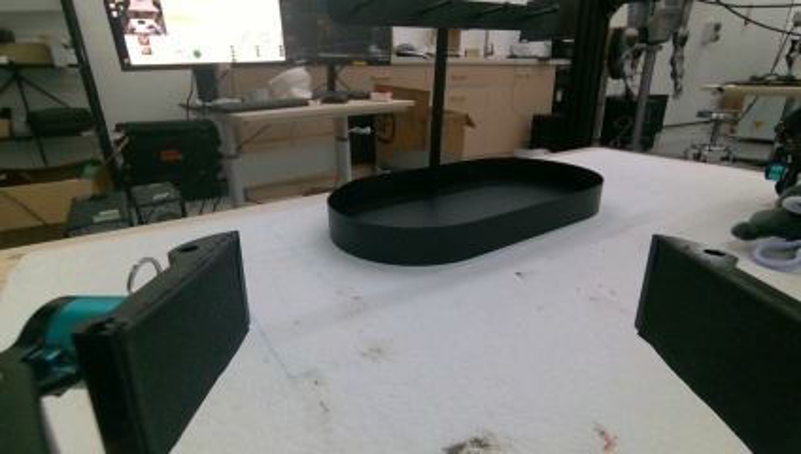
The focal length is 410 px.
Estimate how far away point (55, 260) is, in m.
0.319
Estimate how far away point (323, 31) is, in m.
1.788
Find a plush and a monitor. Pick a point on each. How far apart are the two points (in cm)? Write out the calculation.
Plush: pixel (777, 222), depth ≈ 31.9 cm
Monitor: pixel (174, 33), depth ≈ 140.7 cm
Gap across the image ≈ 126.8 cm
Depth gap = 140.7 − 31.9 = 108.8 cm
Total distance = √(gap across the image² + depth gap²) = √(126.8² + 108.8²) = 167.1 cm
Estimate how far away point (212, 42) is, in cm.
149.1
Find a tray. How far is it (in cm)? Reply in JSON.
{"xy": [424, 216], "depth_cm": 40.0}
